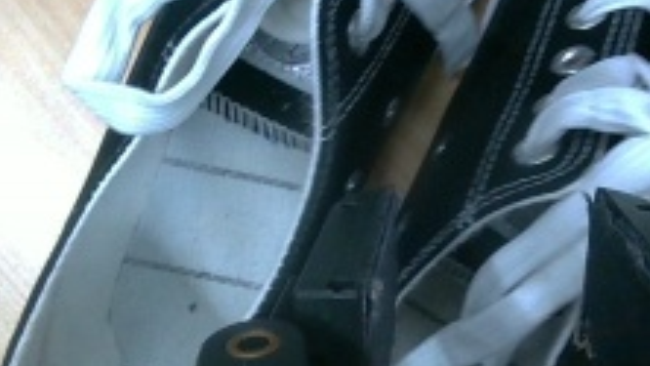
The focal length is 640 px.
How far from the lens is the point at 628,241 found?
79 mm

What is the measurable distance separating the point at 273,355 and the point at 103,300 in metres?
0.134

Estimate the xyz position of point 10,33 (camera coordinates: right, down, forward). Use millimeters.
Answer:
(-98, -47, 222)

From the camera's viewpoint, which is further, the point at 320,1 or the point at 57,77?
the point at 57,77

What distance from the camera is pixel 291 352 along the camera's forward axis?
7.0cm

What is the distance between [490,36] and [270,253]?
0.290ft

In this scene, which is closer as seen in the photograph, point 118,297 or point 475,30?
point 475,30

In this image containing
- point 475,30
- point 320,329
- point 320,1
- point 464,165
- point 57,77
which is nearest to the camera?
point 320,329

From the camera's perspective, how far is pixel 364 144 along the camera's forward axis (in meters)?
0.153

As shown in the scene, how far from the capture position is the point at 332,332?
2.94 inches

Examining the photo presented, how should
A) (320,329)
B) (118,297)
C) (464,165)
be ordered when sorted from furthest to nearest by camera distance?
(118,297) → (464,165) → (320,329)

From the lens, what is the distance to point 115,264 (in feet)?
0.633

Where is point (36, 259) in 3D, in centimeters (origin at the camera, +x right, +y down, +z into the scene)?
(-8.6, 2.4, 20.9)

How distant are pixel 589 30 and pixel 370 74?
0.055 meters

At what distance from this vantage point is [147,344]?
192 millimetres

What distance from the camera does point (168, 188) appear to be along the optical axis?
0.648 ft

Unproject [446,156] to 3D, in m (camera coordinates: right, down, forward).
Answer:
(0.029, -0.006, 0.151)

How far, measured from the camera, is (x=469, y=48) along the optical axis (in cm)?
16.9

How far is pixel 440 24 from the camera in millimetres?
147

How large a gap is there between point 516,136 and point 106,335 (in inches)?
5.01

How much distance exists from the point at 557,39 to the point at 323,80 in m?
0.062

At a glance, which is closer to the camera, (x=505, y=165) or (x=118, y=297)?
(x=505, y=165)

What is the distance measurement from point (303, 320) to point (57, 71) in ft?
0.565
